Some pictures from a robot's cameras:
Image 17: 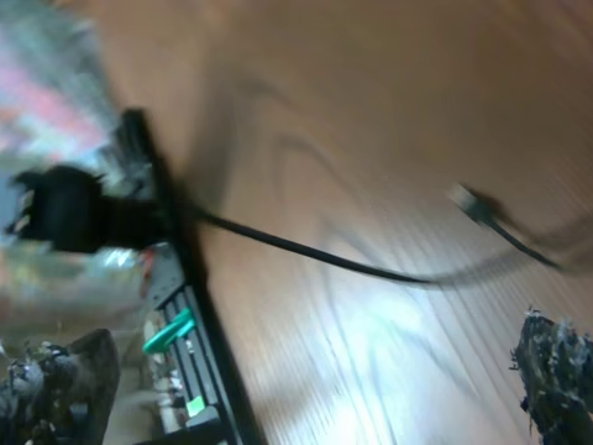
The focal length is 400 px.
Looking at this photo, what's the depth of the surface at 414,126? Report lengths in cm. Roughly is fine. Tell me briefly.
32 cm from the camera.
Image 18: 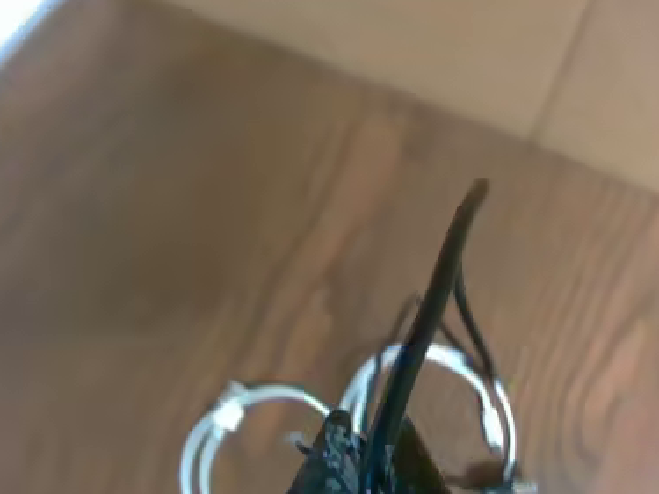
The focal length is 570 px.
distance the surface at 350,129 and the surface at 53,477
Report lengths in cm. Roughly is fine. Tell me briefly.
30 cm
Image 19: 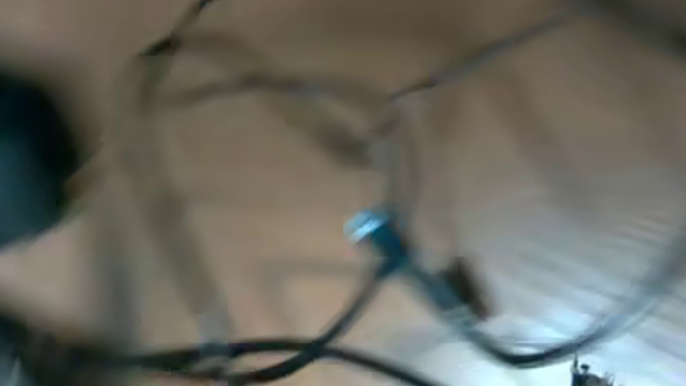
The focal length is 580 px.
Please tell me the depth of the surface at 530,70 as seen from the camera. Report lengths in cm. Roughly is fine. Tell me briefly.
I'd estimate 23 cm.
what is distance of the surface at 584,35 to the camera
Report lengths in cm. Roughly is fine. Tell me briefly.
Depth: 22 cm.
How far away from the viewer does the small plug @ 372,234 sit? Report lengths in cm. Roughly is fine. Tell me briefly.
Its depth is about 28 cm.
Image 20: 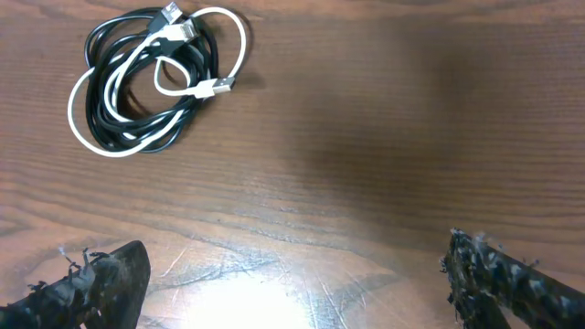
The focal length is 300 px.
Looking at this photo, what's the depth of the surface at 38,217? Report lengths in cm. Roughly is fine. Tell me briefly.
Looks like 23 cm.
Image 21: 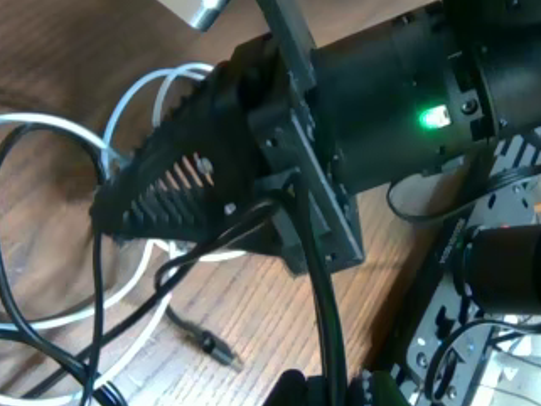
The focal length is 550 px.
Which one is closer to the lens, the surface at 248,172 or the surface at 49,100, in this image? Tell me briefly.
The surface at 248,172, it seems.
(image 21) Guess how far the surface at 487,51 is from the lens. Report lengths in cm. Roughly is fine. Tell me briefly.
That's 16 cm.
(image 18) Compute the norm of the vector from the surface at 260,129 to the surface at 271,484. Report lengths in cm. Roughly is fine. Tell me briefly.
roughly 25 cm
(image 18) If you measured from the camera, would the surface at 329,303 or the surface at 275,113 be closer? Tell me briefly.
It's the surface at 329,303.
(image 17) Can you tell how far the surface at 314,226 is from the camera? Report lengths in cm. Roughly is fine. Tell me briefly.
Approximately 37 cm.
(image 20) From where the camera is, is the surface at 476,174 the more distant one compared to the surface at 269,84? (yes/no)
no
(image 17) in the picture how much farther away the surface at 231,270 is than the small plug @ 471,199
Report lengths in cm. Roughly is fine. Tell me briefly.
Estimated 14 cm.
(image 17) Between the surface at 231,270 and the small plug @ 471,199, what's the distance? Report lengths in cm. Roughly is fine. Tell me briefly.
Straight line: 25 cm.
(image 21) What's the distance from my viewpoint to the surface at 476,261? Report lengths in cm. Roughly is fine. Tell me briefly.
The depth is 36 cm.
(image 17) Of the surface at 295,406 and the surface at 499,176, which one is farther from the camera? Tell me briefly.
It's the surface at 295,406.
